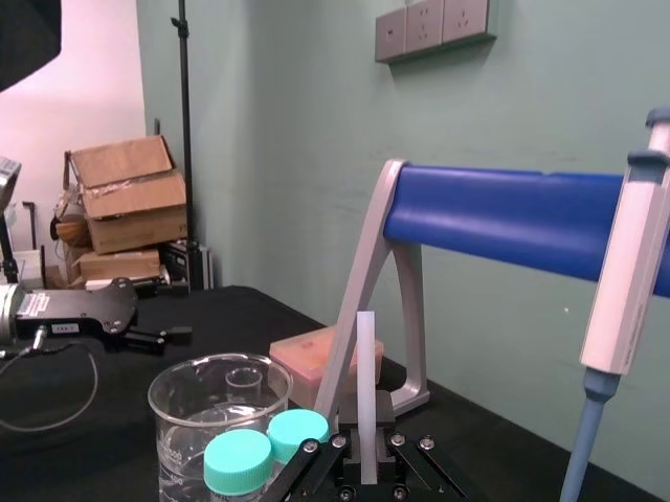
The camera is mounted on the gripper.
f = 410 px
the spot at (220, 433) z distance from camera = 23.8 centimetres.
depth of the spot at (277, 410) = 25.7 centimetres.
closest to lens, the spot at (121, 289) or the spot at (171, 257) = The spot at (121, 289).
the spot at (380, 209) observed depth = 37.7 centimetres.
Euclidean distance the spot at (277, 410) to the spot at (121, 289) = 25.8 centimetres.
